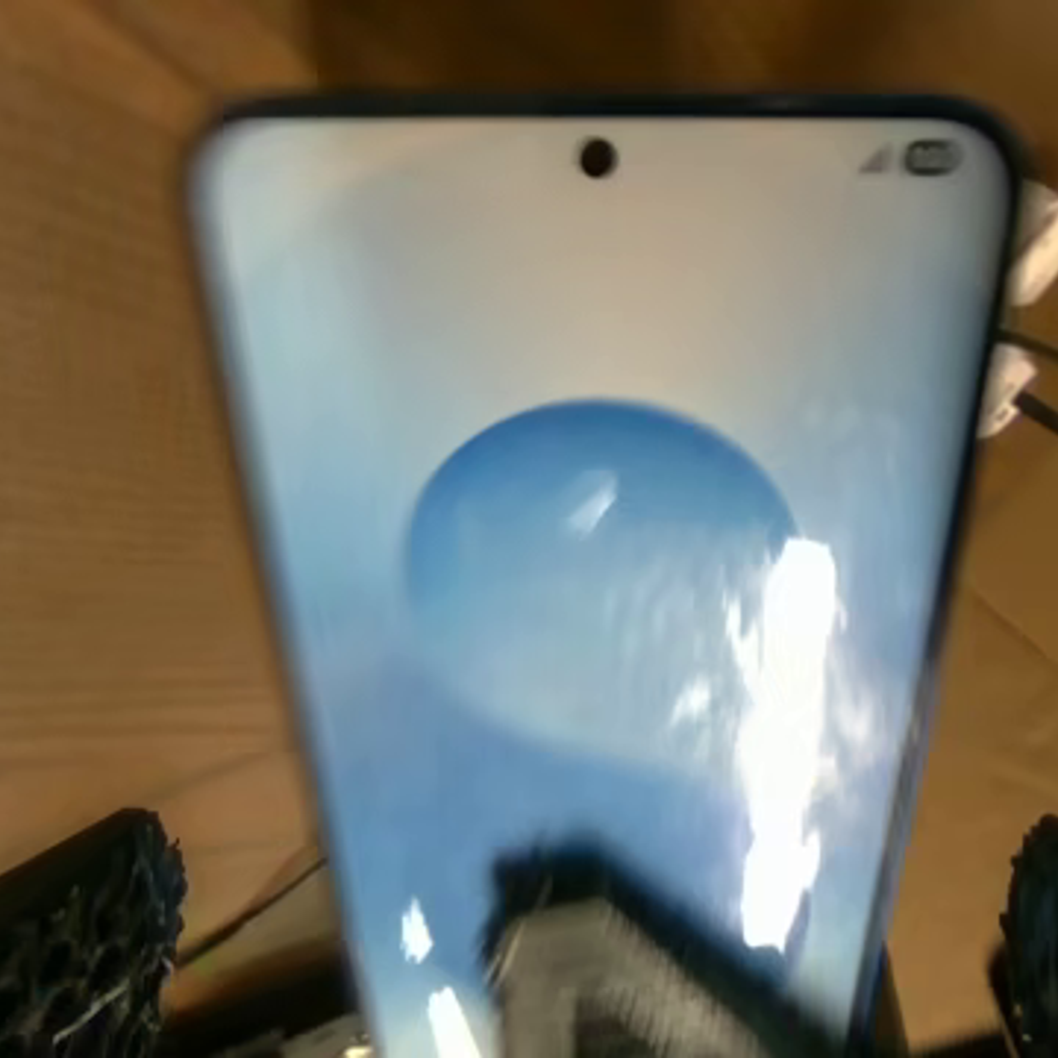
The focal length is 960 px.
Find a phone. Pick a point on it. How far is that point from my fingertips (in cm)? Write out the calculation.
Where the fingertips would meet: at (597, 868), depth ≈ 9.5 cm
Phone: at (603, 318), depth ≈ 8.9 cm
Ahead = object depth − fingertip depth = 8.9 − 9.5 = -0.6 cm
Right of the fingertips ≈ 0.1 cm
Down from the fingertips ≈ -5.3 cm
Straight-line distance = √(ahead² + right² + down²) = √((-0.6)² + 0.1² + (-5.3)²) = 5.3 cm
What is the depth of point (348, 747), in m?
0.117
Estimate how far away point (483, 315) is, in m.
0.089
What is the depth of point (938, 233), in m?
0.084
